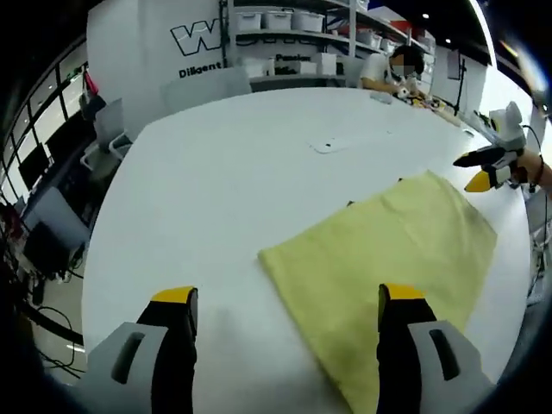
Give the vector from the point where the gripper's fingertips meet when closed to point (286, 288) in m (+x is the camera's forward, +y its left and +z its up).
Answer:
(0.027, -0.009, -0.022)

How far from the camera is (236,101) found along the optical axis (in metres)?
0.619

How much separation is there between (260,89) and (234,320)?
2370 mm

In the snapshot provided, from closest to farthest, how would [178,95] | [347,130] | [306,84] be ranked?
[347,130] < [178,95] < [306,84]

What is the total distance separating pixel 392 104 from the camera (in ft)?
2.188

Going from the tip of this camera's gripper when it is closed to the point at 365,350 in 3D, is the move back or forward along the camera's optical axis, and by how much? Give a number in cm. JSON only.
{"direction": "back", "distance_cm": 2.1}

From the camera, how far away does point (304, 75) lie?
165.7 centimetres

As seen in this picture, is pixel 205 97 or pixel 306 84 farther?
pixel 306 84

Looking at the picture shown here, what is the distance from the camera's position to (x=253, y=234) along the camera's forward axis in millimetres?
200

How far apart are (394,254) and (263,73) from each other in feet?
6.724

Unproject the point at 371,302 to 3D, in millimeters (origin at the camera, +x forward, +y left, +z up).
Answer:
(135, -84, -88)

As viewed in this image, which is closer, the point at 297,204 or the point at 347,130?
the point at 297,204

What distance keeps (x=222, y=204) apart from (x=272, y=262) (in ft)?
0.359

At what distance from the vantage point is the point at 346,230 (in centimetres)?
19.2

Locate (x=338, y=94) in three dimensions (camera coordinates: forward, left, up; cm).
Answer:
(69.7, -27.0, 51.6)

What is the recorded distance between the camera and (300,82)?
6.759 feet

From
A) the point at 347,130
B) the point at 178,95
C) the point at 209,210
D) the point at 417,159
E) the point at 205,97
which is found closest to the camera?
the point at 209,210

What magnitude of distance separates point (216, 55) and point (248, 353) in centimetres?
257.3

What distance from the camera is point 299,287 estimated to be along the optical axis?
0.494 feet

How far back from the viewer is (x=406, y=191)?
0.766 feet

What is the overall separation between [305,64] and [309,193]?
2252mm

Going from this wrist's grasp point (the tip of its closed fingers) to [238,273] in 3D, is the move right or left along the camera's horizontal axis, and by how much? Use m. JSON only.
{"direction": "left", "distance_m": 0.038}

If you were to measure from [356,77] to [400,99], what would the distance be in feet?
1.586

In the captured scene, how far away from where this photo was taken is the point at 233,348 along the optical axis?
0.117m

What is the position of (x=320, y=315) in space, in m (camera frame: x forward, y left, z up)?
(0.132, -0.034, -0.092)

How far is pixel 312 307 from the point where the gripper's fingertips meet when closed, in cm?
4.9

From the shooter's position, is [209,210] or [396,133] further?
[396,133]
